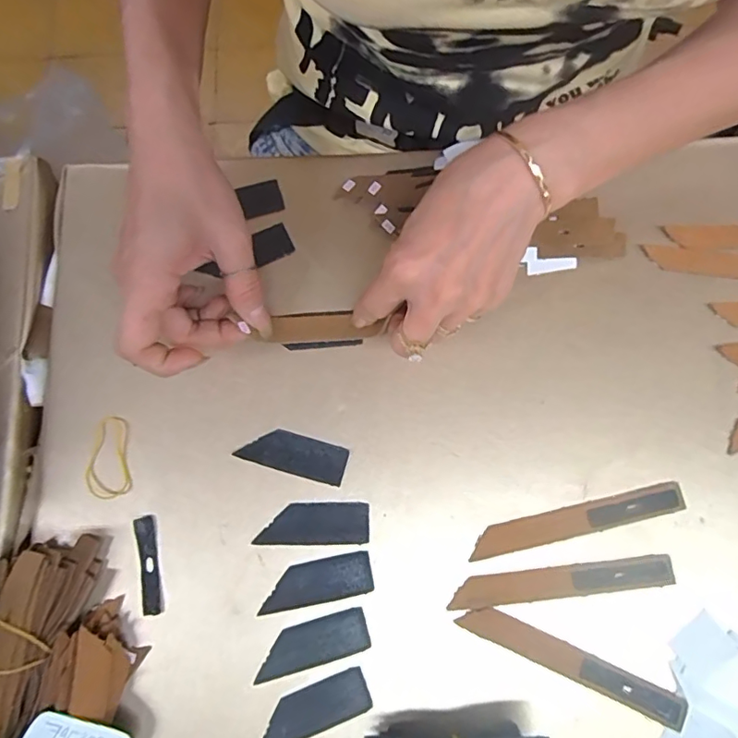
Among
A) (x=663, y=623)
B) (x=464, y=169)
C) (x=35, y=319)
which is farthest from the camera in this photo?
(x=35, y=319)

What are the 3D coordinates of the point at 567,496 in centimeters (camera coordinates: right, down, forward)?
(11.6, 7.4, 30.5)

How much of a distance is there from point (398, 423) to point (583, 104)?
196 millimetres

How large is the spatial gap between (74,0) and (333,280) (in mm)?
1416

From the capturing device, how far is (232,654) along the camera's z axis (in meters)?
0.295

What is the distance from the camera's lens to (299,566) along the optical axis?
11.88 inches

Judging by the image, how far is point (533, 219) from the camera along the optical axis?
0.260 metres

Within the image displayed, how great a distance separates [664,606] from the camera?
0.963 feet

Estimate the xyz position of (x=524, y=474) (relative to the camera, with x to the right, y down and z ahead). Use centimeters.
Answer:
(9.2, 6.2, 30.9)

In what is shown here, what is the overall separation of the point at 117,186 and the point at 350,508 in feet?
0.908

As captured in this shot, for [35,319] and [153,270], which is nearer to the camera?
[153,270]

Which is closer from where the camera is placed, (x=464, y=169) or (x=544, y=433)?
(x=464, y=169)

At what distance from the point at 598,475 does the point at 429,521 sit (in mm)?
103

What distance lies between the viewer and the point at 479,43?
25.9 cm

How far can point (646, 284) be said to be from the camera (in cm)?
32.7

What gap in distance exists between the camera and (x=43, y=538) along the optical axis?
31.0 cm

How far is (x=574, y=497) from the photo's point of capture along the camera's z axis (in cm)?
30.5

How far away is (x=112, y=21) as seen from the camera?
1291 mm

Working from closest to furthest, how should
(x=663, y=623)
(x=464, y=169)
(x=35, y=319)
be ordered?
(x=464, y=169) < (x=663, y=623) < (x=35, y=319)

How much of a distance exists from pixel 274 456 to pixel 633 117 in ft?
0.869

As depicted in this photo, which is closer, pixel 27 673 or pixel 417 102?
pixel 27 673

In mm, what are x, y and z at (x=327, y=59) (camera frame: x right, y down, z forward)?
(-26, -195, 321)

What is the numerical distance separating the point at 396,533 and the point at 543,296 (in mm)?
172
